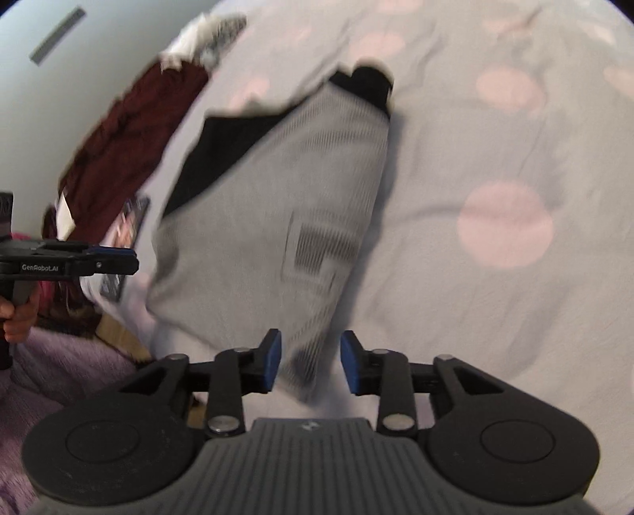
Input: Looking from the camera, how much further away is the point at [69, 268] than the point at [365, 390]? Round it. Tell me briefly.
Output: By about 0.09 metres.
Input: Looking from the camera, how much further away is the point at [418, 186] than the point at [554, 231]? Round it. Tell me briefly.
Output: By about 0.05 metres.
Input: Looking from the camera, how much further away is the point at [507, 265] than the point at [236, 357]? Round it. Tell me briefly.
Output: By about 0.08 metres.
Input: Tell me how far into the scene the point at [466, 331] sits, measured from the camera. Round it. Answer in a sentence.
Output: That's 0.16 metres.
